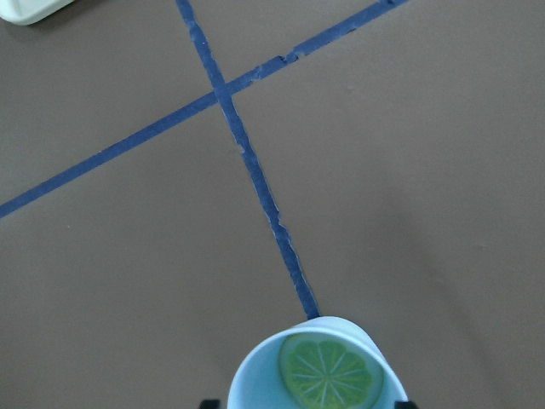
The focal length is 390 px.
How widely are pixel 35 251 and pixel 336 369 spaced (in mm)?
240

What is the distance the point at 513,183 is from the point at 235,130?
17.7cm

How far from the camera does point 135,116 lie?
295 mm

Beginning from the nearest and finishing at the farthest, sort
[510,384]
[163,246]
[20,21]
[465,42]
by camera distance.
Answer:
[510,384] → [465,42] → [163,246] → [20,21]

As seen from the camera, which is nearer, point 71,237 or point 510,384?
point 510,384

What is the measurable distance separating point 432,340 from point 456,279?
38 mm

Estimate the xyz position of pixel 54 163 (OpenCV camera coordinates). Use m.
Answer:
(-0.172, -0.031, 0.308)

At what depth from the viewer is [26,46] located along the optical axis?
12.87 inches

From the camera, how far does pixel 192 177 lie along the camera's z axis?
0.914 ft

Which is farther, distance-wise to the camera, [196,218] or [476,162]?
[196,218]

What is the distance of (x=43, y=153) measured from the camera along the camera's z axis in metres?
0.312

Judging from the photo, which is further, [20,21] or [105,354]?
[20,21]

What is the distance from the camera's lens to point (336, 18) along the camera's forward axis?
265mm

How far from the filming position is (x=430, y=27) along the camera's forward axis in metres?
0.250

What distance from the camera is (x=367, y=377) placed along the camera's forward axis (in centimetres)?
23.2

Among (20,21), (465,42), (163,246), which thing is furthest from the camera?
(20,21)

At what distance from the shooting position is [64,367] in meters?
0.288

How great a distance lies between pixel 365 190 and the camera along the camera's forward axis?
0.818 feet

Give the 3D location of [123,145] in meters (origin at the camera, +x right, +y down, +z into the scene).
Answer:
(-0.112, -0.043, 0.294)

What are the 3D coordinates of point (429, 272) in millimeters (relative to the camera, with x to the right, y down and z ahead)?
(93, 41, 236)

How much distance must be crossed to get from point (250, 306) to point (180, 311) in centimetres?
5.0

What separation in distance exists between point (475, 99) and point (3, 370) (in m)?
0.386

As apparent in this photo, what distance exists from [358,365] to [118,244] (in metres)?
0.185
